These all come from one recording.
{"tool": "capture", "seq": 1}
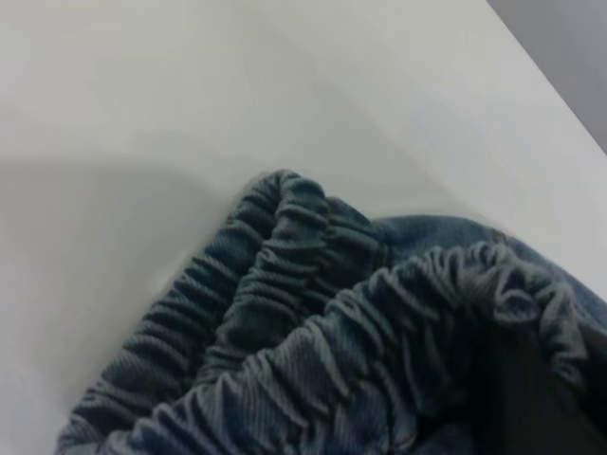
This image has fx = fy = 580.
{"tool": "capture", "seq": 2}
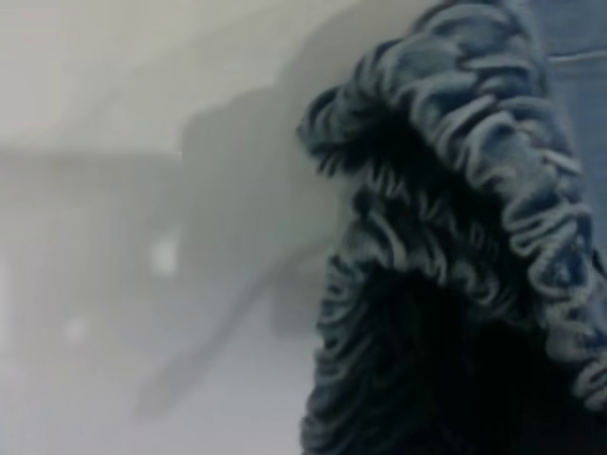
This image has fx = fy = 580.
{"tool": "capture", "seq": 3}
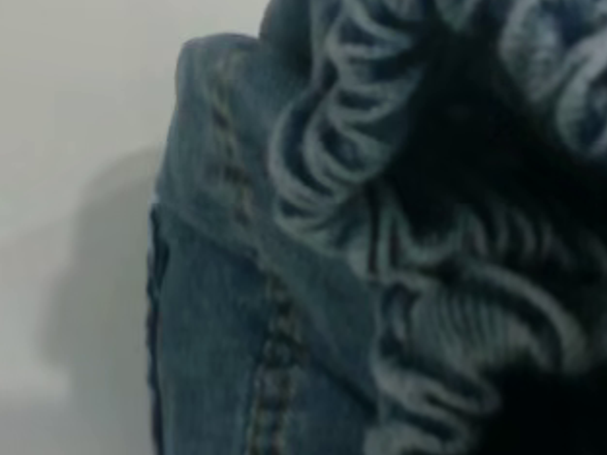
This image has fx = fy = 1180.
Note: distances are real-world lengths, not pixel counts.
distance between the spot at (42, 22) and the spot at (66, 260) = 7 cm
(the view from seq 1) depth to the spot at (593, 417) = 9 cm
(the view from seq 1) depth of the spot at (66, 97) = 16 cm
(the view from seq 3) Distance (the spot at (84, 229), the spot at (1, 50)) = 6 cm
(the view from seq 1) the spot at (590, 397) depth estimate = 10 cm
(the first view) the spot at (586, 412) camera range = 9 cm
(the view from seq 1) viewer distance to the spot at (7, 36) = 15 cm
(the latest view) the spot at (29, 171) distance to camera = 35 cm
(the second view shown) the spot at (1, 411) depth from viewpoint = 17 cm
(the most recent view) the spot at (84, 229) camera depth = 34 cm
